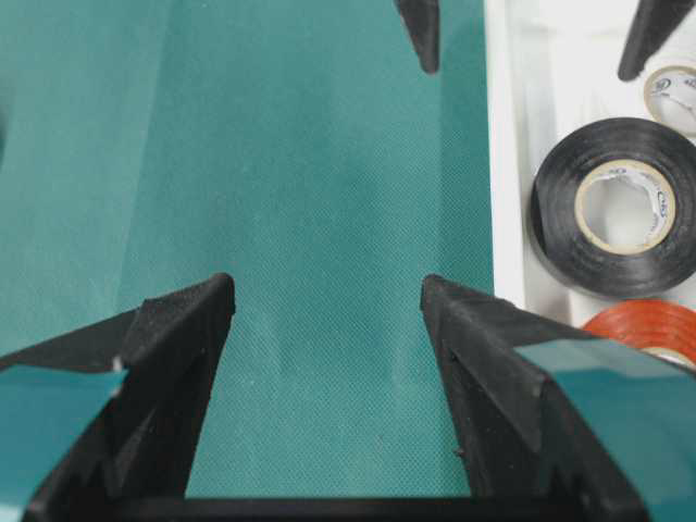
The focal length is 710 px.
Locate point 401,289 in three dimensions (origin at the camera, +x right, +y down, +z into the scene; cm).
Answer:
(2.4, 0.8, 28.6)

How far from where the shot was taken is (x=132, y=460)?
0.386ft

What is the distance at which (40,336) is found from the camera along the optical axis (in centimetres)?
27.1

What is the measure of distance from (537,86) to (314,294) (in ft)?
0.469

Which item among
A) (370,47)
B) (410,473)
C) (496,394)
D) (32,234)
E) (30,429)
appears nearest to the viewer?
(30,429)

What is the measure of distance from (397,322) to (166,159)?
0.394 ft

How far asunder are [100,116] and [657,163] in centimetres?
23.0

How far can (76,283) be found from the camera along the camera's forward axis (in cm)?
28.0

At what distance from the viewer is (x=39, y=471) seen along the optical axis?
0.252 ft

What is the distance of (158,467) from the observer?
0.385ft

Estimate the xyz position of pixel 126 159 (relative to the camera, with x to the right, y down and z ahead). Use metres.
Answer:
(-0.092, -0.047, 0.300)

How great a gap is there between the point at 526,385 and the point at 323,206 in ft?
0.686

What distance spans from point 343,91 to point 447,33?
60mm

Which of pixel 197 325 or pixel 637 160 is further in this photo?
pixel 637 160

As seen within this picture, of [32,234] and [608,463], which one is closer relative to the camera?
[608,463]

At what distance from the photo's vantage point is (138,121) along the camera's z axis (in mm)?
307

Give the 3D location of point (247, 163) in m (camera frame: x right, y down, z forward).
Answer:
(-0.041, -0.046, 0.302)

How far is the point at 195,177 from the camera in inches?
11.76

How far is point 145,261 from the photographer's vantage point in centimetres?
28.5

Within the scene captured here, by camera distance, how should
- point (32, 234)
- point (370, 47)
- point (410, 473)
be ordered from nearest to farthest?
point (410, 473) → point (32, 234) → point (370, 47)

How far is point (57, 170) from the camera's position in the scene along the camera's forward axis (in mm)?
297

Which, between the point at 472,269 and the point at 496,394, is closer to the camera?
the point at 496,394

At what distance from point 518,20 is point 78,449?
30.8cm
